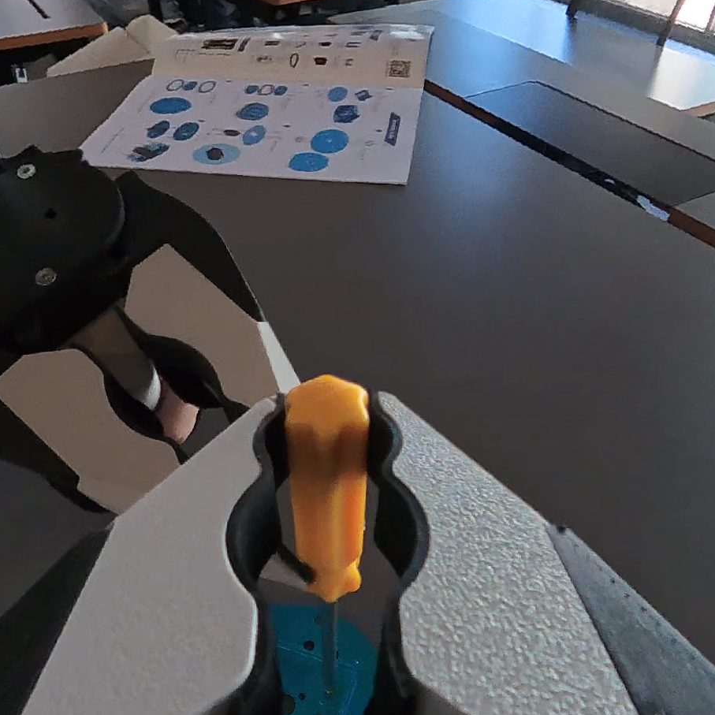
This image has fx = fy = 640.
**Looking at this photo, what's the depth of pixel <360, 180>? No need to be exact. Don't use digits.**
Fifty-four centimetres

**Quick one: depth of pixel <188, 503>? No need to be exact. Don't use digits.**
Ten centimetres

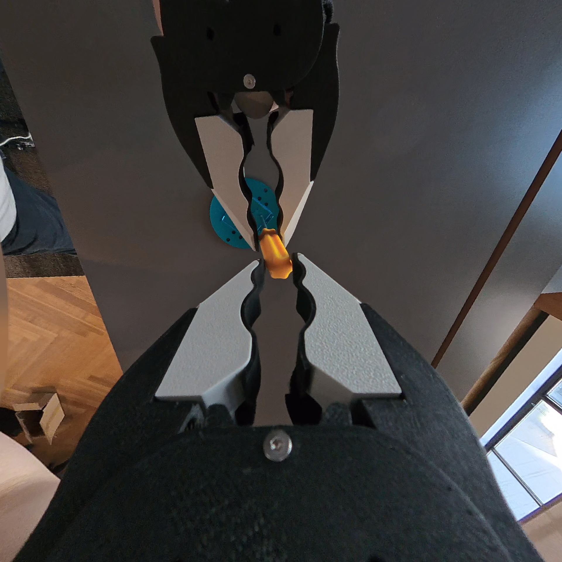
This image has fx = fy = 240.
**Looking at this photo, what's the depth of pixel <552, 437>? No need to be exact. Don't use digits.**
Two hundred eighty-one centimetres

**Quick one: depth of pixel <425, 341>? No need to be exact. Don't use digits.**
Forty-seven centimetres

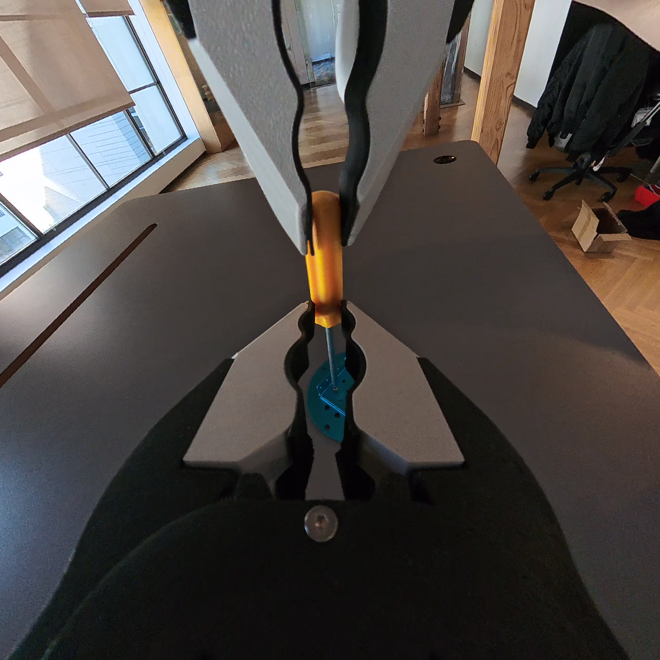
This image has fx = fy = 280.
**Looking at this photo, what's the depth of pixel <644, 435>? No need to be exact. Don't use digits.**
Sixteen centimetres

**Quick one: depth of pixel <190, 156>? No need to be exact. Don't use digits.**
Four hundred ninety-eight centimetres

